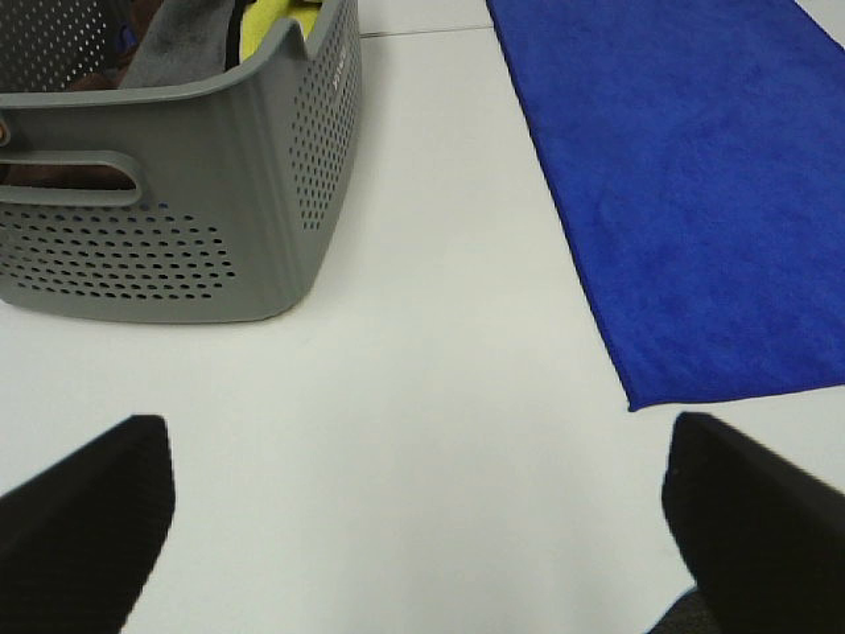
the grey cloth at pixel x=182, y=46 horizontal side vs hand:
Left.
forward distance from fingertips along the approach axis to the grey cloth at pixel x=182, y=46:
38.3 cm.
